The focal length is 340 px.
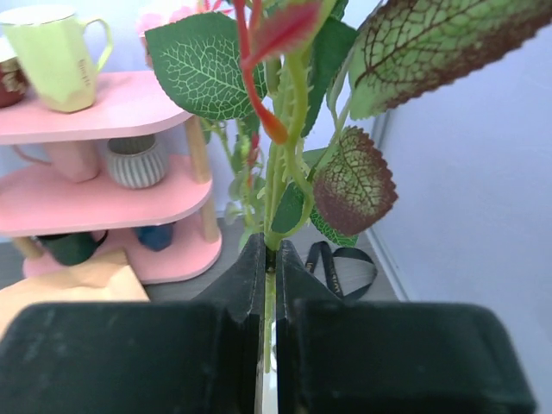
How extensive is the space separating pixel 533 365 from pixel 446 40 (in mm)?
517

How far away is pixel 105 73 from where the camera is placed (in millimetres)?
540

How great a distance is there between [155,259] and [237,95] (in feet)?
2.109

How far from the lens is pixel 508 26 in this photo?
5.8 cm

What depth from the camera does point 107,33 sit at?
0.447 metres

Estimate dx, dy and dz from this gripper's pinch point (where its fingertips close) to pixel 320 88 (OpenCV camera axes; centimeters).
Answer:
(1.4, -4.9, -6.2)

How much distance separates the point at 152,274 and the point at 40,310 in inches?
26.51

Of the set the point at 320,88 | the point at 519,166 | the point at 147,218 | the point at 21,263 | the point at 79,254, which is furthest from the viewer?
the point at 21,263

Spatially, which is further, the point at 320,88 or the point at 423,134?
the point at 423,134

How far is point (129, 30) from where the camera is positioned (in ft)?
1.808

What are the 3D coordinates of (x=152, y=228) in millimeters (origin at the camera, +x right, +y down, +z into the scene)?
(-242, 43, 653)

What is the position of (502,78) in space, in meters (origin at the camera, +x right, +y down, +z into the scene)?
(0.292, -0.165, 0.433)

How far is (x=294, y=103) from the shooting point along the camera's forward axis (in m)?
0.092

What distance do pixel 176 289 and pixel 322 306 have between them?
680 mm

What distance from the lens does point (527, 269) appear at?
421mm

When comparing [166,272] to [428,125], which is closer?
[428,125]

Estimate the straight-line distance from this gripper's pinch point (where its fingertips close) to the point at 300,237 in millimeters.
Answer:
630

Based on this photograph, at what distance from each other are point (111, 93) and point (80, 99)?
0.059m

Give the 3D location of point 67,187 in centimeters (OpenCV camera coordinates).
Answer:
(-36.5, -3.3, 58.4)

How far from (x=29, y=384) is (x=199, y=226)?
28.97 inches

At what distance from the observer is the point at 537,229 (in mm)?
402

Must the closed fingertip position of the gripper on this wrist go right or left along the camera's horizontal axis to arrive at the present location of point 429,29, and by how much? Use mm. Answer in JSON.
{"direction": "right", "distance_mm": 32}

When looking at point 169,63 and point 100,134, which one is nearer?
point 169,63

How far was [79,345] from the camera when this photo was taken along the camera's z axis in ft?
0.103

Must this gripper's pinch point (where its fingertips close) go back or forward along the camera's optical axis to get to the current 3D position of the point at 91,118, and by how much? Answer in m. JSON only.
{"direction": "forward", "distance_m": 0.289}

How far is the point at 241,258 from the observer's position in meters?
0.116

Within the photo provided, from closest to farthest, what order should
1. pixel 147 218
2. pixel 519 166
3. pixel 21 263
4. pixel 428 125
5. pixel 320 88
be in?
pixel 320 88 < pixel 519 166 < pixel 147 218 < pixel 428 125 < pixel 21 263
